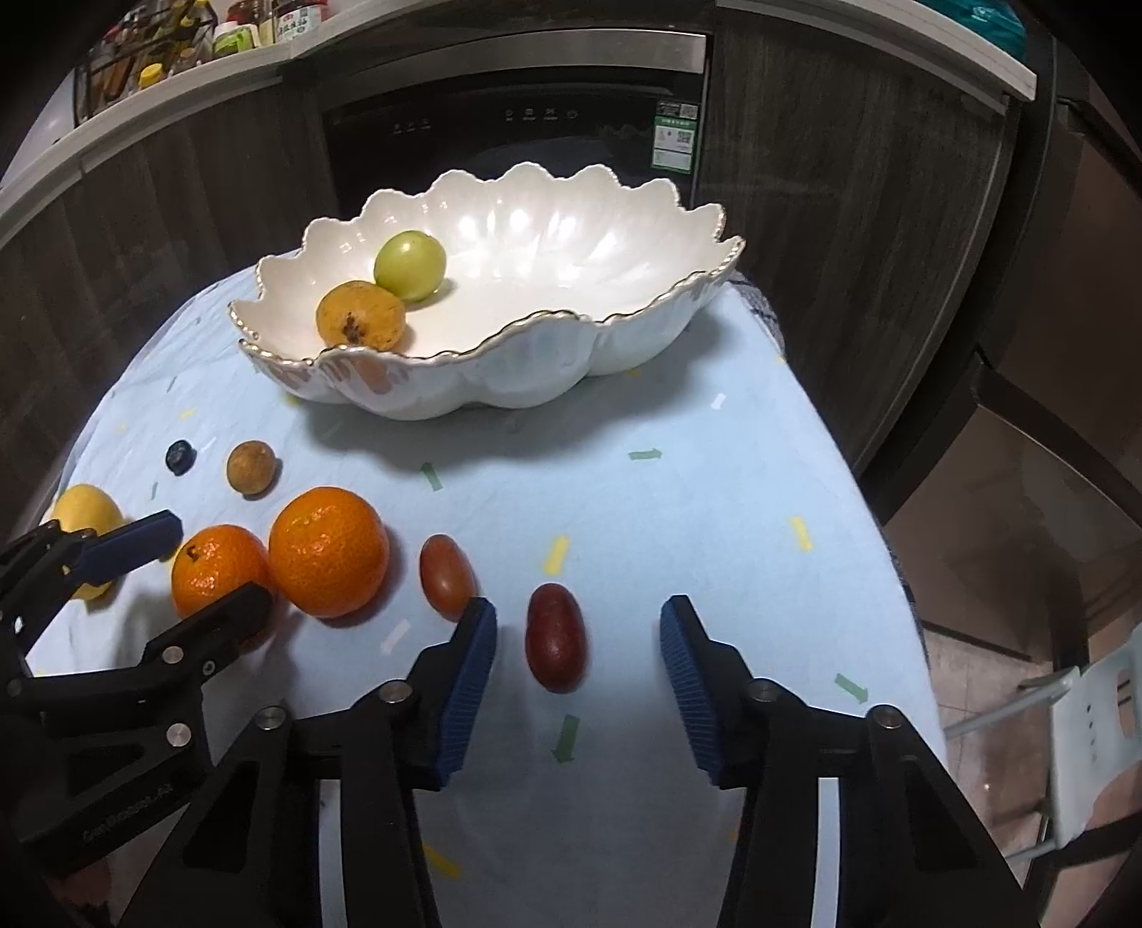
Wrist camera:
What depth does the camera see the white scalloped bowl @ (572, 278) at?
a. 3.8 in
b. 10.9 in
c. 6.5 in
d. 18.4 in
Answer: b. 10.9 in
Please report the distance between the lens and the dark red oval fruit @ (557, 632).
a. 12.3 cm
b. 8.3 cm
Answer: a. 12.3 cm
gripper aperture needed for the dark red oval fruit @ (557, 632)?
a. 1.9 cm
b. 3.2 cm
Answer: a. 1.9 cm
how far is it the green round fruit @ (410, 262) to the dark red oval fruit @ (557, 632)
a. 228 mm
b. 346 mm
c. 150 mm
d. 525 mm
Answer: a. 228 mm
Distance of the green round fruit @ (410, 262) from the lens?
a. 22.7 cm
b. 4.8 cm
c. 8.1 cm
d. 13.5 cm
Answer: a. 22.7 cm
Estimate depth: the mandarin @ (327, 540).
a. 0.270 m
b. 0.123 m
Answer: b. 0.123 m
